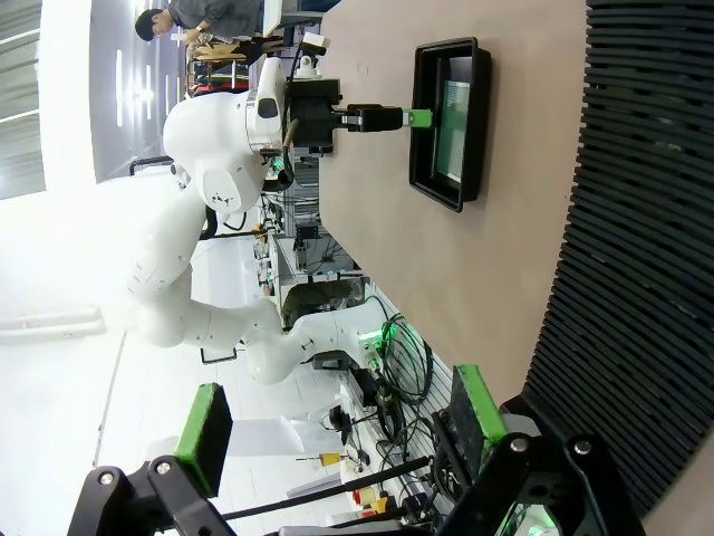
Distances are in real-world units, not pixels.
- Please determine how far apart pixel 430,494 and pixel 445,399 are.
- 27.4 cm
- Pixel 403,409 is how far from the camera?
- 106.4 cm
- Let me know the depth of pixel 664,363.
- 21.2 cm
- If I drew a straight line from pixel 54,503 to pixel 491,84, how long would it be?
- 329.6 cm
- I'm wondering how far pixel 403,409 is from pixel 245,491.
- 192.4 cm
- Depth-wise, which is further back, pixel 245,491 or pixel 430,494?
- pixel 245,491
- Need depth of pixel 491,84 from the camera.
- 38.0 cm
